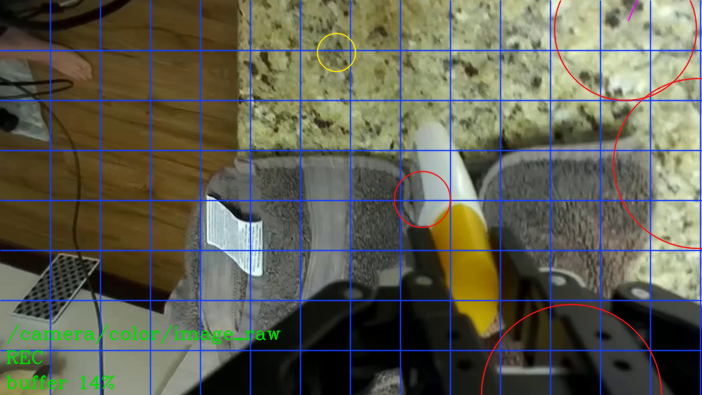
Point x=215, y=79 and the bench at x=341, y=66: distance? About 123.5 centimeters.
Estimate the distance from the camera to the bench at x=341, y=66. About 30.0 centimeters.
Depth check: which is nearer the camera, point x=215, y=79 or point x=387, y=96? Point x=387, y=96.
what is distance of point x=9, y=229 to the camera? About 218.5 centimeters.
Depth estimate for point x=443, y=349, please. About 9.2 centimeters.
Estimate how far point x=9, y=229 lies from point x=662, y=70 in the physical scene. About 253.3 centimeters.
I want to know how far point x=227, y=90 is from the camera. About 145.5 centimeters.
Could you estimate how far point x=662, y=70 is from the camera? About 25.2 centimeters.
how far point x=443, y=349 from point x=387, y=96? About 23.1 centimeters.
